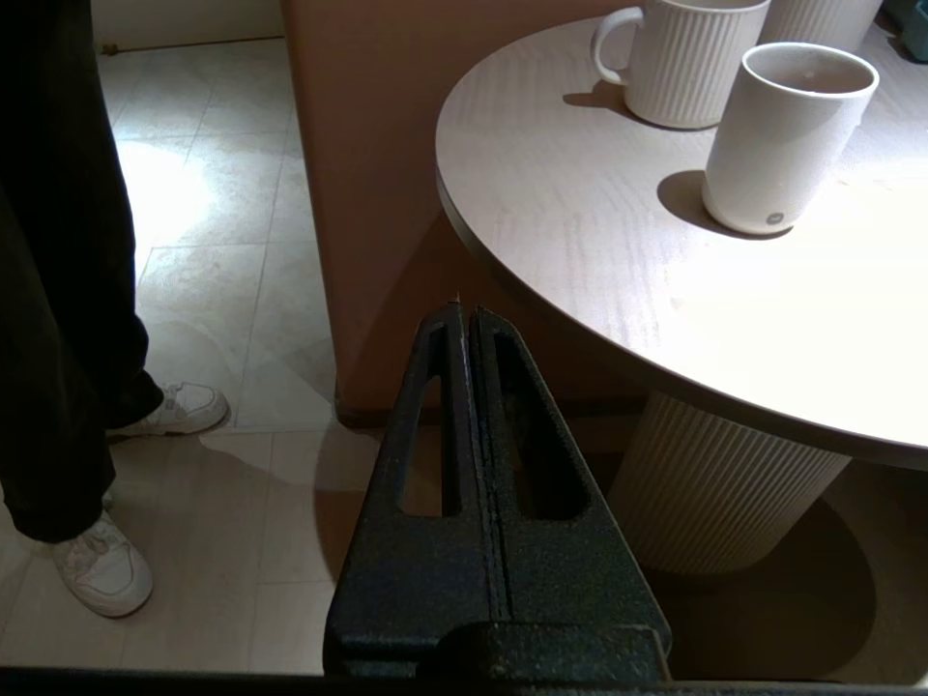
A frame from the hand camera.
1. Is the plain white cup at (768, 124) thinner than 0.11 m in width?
Yes
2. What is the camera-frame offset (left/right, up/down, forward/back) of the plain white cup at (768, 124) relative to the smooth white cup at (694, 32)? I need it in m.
Right: 0.001 m; down: 0.104 m; back: 0.094 m
